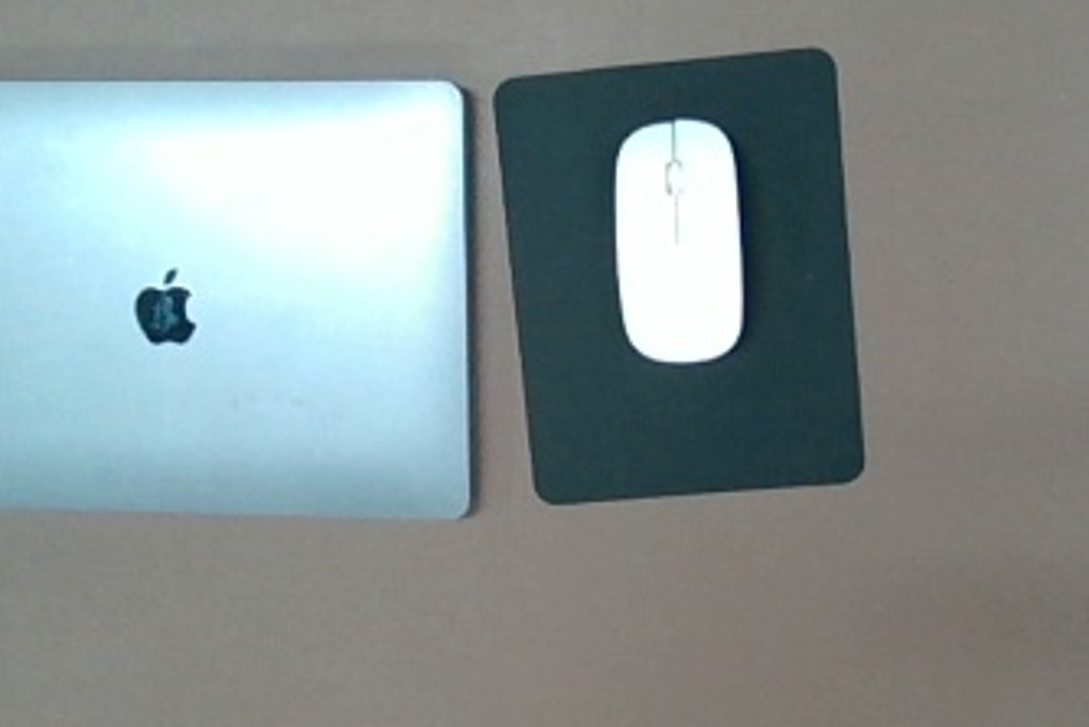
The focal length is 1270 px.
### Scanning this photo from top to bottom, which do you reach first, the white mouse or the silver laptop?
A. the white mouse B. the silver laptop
A

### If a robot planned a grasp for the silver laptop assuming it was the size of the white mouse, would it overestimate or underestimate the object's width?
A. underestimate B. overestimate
A

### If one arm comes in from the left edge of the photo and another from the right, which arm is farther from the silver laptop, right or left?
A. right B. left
A

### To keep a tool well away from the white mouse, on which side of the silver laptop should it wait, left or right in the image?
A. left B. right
A

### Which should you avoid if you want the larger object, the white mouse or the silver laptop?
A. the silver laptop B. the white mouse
B

